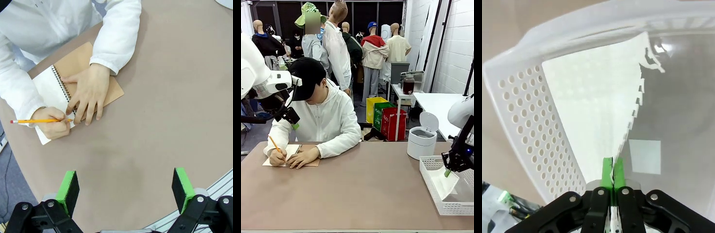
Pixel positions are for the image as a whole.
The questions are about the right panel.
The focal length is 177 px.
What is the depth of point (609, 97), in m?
0.18
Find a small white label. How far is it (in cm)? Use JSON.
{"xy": [645, 157], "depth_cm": 20.0}
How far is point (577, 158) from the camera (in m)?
0.23
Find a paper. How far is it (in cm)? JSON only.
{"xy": [593, 111], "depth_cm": 19.0}
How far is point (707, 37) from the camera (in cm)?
12.2
